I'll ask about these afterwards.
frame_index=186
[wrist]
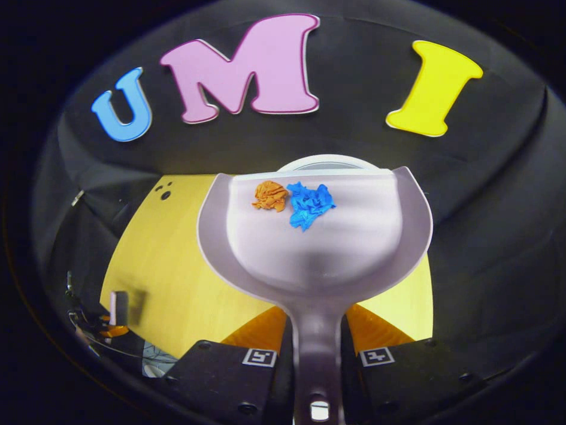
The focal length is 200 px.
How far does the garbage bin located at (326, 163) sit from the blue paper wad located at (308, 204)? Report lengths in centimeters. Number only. 21.6
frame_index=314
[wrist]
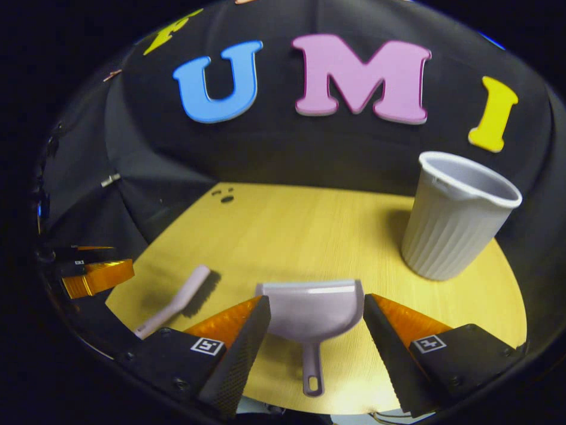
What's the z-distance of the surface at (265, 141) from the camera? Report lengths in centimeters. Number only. 52.5
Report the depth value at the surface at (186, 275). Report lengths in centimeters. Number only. 32.6
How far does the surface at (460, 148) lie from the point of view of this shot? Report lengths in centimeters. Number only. 34.1
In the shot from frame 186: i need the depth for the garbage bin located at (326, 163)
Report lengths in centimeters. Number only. 35.1
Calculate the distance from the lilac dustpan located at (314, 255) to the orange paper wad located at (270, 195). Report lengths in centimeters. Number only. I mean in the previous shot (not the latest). 7.7
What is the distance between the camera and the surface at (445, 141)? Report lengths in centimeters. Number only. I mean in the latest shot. 35.4
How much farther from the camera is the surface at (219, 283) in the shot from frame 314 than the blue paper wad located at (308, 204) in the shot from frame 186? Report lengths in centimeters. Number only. 13.4
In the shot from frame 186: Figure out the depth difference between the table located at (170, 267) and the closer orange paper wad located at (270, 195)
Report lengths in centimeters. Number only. 28.8
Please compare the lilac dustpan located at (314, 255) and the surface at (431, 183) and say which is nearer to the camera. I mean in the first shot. lilac dustpan located at (314, 255)
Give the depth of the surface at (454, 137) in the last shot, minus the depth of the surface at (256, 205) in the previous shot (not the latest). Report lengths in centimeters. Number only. 14.7
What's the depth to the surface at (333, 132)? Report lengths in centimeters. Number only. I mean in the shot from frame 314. 45.4
